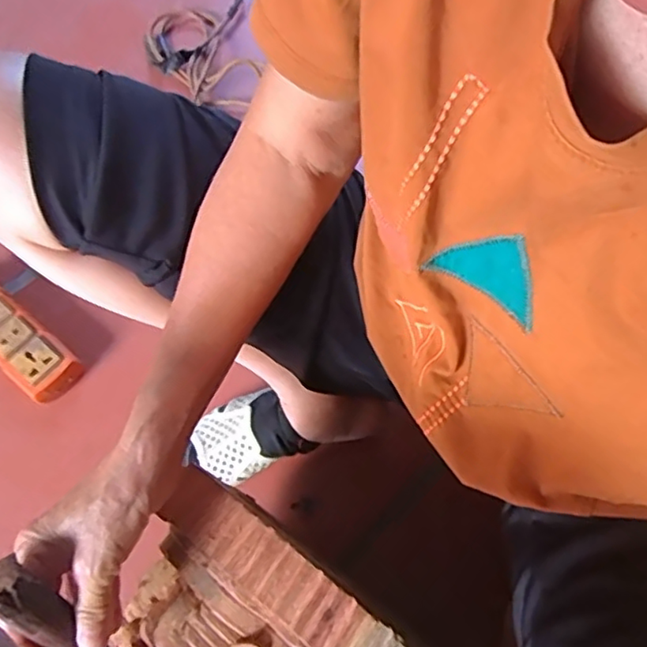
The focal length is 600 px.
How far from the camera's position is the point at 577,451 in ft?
0.998

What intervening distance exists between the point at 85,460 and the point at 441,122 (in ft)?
1.965

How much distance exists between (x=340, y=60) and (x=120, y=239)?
182mm

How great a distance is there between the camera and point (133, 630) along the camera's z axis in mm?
457

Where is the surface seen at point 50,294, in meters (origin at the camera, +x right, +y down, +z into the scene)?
(-0.338, -0.036, 0.771)

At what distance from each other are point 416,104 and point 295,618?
327 mm

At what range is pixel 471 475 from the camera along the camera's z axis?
0.351 meters

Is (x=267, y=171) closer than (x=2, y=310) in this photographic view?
Yes

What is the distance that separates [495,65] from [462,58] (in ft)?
0.046

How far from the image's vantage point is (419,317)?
37.2 centimetres

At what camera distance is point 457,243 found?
0.303 meters

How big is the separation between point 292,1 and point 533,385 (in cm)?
22.7

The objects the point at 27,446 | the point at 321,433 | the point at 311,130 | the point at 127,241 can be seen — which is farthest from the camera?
the point at 27,446

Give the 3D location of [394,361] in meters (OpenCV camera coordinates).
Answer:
(0.047, 0.025, 0.391)

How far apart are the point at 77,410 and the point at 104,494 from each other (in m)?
0.377

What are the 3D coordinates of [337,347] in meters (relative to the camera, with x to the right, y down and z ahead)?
(0.012, 0.019, 0.456)

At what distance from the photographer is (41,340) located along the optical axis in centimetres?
69.6

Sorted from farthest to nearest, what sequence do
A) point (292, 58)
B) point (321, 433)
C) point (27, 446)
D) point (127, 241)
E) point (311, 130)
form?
point (27, 446) → point (321, 433) → point (127, 241) → point (311, 130) → point (292, 58)

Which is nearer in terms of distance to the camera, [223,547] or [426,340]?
[426,340]

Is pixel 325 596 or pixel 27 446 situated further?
pixel 27 446

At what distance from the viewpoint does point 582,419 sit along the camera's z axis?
0.977 feet

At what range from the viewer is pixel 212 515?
0.427 metres

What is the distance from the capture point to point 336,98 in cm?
31.9
